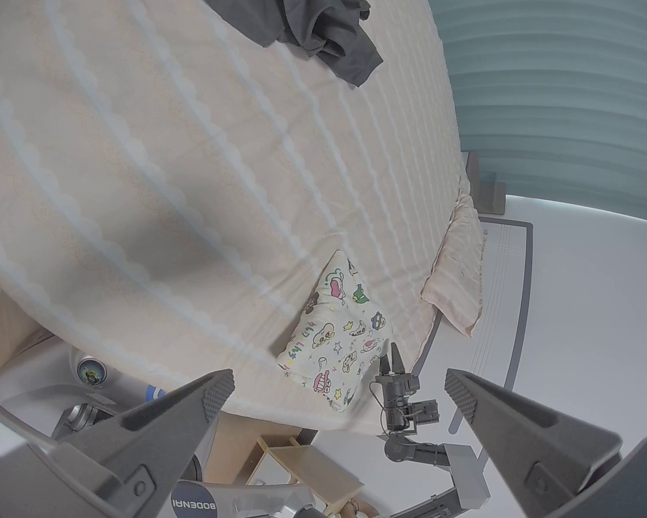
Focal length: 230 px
For this photo, is pixel (405,116) or pixel (328,151) closer to the camera?
A) pixel (405,116)
B) pixel (328,151)
B)

For this photo, is pixel (461,341) or pixel (348,169) closer to the camera?
A) pixel (461,341)
B) pixel (348,169)
B)

For this photo, is pixel (297,248) or pixel (485,231) closer to the camera?
A) pixel (297,248)
B) pixel (485,231)
A)

How far off is pixel (200,126) from whoever took this picture?
A) 7.8 inches
B) 13.9 inches
A)

